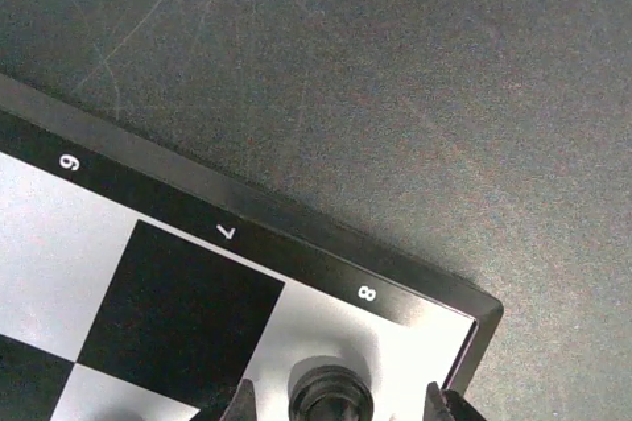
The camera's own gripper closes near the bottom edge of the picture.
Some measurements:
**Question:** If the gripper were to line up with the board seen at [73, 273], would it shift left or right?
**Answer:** left

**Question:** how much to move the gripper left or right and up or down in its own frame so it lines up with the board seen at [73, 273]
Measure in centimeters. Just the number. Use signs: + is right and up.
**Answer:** (-5.2, 2.2)

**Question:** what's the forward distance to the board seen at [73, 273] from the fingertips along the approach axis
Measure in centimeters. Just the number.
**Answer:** 1.4

